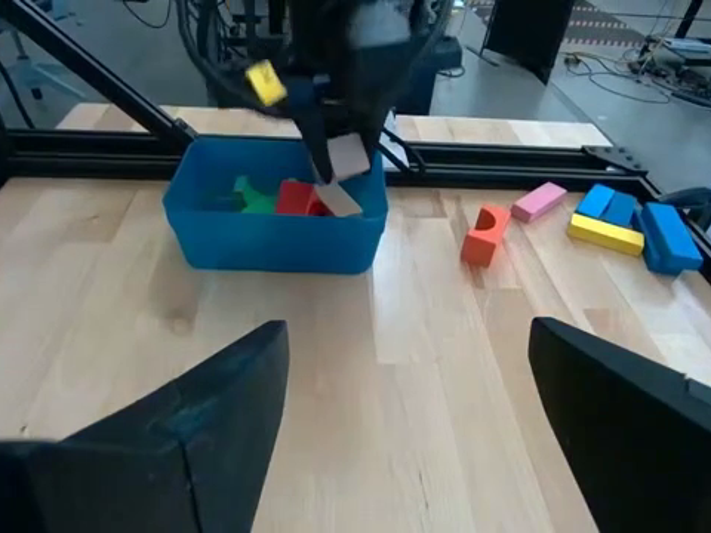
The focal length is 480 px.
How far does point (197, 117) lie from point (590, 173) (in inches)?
19.96

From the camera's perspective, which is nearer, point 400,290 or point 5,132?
point 400,290

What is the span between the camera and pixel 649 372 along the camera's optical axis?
0.075 m

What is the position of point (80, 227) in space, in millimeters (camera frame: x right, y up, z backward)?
(-263, 38, -456)

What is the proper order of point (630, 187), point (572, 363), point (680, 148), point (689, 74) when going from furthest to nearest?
point (689, 74) → point (680, 148) → point (630, 187) → point (572, 363)

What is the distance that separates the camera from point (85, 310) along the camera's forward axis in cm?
38.2

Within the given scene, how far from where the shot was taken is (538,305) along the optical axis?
0.421 m

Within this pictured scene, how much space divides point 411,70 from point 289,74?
8.7 centimetres

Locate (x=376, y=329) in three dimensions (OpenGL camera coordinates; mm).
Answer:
(17, -51, -389)

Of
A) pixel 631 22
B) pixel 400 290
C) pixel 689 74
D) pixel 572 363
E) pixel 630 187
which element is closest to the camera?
pixel 572 363

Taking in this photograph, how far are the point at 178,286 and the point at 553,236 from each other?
37.3cm

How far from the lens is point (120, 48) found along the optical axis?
2832mm

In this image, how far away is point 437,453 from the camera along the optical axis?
1.024ft

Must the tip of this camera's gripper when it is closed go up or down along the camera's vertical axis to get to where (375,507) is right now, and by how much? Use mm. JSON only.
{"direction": "down", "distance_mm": 125}

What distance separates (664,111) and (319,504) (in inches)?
135.73

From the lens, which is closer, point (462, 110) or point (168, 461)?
point (168, 461)

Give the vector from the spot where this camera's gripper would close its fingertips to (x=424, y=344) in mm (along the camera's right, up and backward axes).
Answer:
(44, -44, -271)

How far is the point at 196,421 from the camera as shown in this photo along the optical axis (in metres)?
0.063

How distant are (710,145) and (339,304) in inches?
119.51

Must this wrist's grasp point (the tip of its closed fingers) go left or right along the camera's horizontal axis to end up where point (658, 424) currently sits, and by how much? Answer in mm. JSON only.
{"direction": "right", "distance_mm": 31}

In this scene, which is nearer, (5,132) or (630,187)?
(5,132)

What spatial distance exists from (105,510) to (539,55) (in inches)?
146.44

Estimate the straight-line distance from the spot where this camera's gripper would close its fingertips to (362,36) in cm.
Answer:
22.0

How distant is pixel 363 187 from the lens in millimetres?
481

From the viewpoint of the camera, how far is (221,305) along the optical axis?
395 millimetres

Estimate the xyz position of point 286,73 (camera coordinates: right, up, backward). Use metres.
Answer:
(-0.047, 0.132, -0.326)

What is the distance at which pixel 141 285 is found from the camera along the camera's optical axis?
406mm
